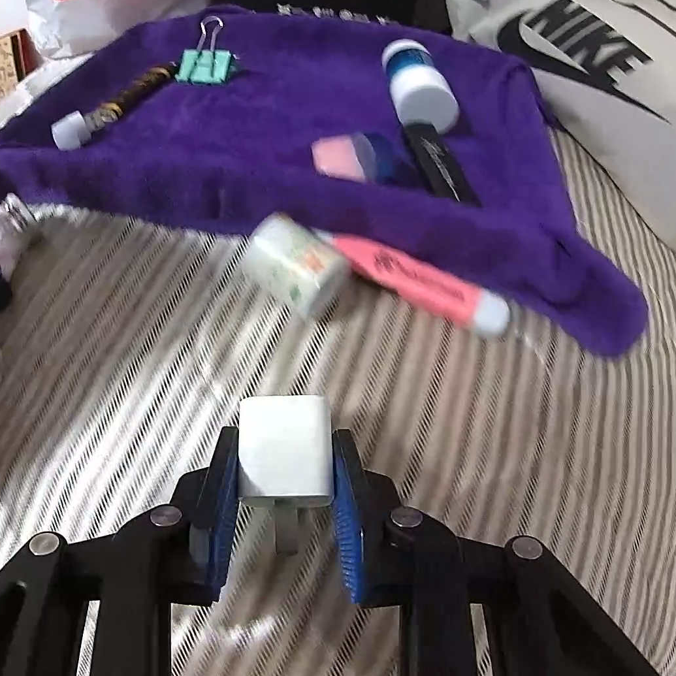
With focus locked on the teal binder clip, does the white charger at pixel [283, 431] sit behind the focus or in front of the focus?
In front of the focus.

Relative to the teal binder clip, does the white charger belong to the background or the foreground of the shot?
The foreground.

